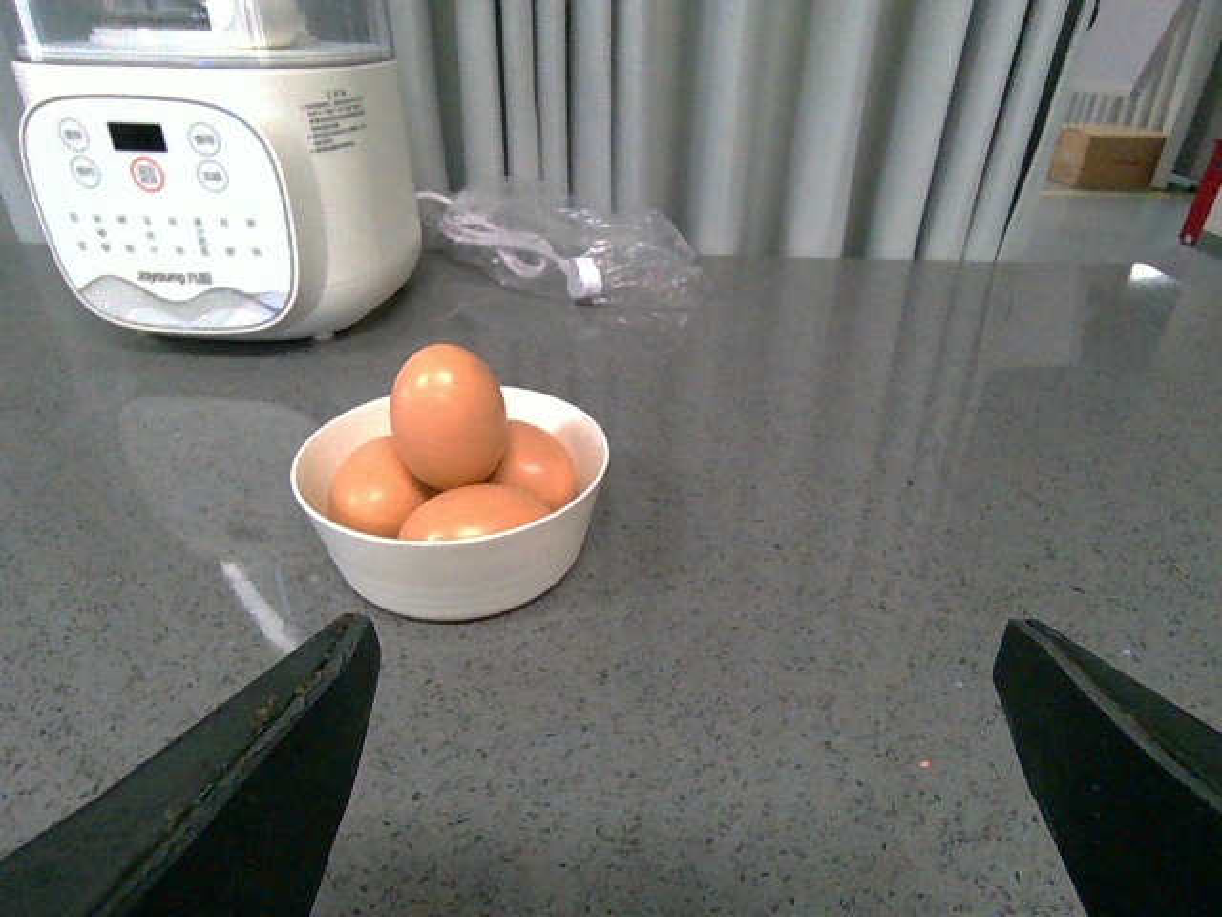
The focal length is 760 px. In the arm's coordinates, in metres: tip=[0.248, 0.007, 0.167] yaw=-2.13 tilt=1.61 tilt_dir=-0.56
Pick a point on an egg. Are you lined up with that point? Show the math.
Egg: pixel (447, 402)
Where the gripper would land if it went straight down: below the picture
Error right in the picture ≈ -0.067 m
Error up in the picture ≈ 0.169 m
Picture right, in the arm's axes = (cos(yaw), sin(yaw)) = (cos(-2.13), sin(-2.13)) = (-0.531, -0.848)
Picture up, in the arm's axes = (-sin(yaw), cos(yaw)) = (0.848, -0.531)
Move = error right * picture right + error up * picture up = -0.067 * (-0.531, -0.848) + 0.169 * (0.848, -0.531) = (0.179, -0.033) m
Target = tip + move = (0.248, 0.007) + (0.179, -0.033) = (0.427, -0.026) m
Length of the move = sqrt(0.179^2 + (-0.033)^2) = 0.182 m
Lined up (within 0.02 m)? 0.182 >= 0.02, so no
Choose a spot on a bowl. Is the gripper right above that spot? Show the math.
Bowl: pixel (472, 577)
Where the gripper would land if it went straight down: below the picture
Error right in the picture ≈ -0.057 m
Error up in the picture ≈ 0.132 m
Picture right, in the arm's axes = (cos(yaw), sin(yaw)) = (cos(-2.13), sin(-2.13)) = (-0.531, -0.848)
Picture up, in the arm's axes = (-sin(yaw), cos(yaw)) = (0.848, -0.531)
Move = error right * picture right + error up * picture up = -0.057 * (-0.531, -0.848) + 0.132 * (0.848, -0.531) = (0.142, -0.022) m
Target = tip + move = (0.248, 0.007) + (0.142, -0.022) = (0.390, -0.015) m
Length of the move = sqrt(0.142^2 + (-0.022)^2) = 0.144 m
Lined up (within 0.02 m)? 0.144 >= 0.02, so no
